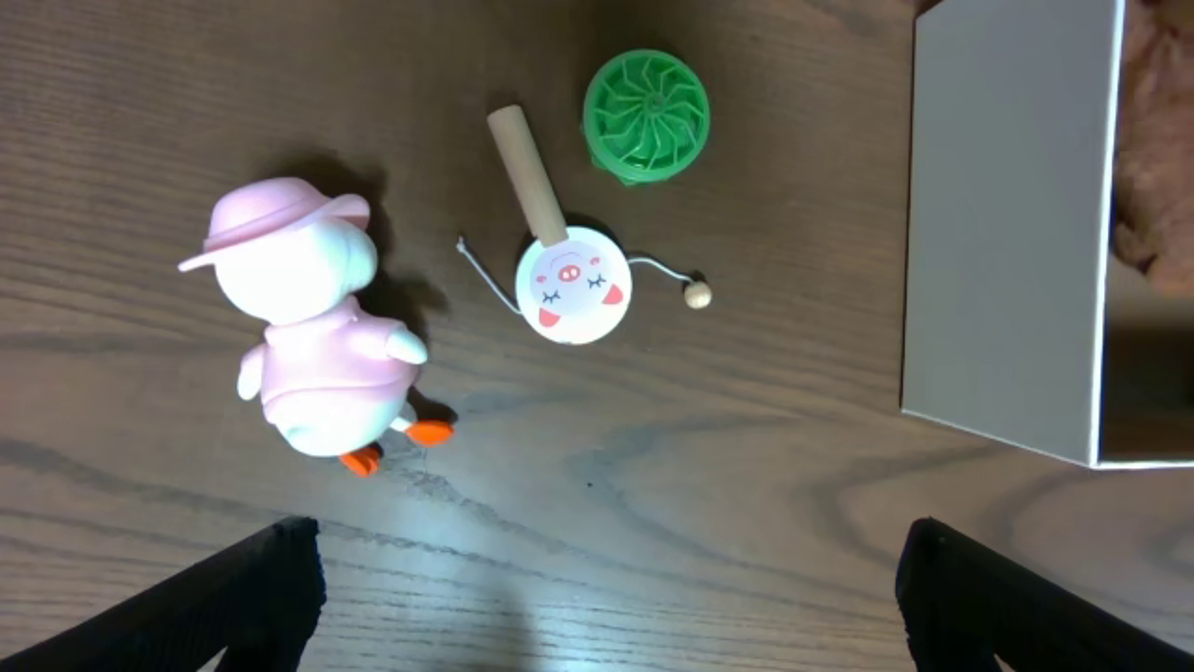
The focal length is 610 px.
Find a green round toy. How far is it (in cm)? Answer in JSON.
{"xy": [648, 116], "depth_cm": 23.8}
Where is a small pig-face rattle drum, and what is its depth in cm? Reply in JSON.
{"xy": [569, 280], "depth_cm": 25.7}
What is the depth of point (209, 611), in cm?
7.0
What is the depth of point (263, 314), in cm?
21.2
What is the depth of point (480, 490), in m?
0.268
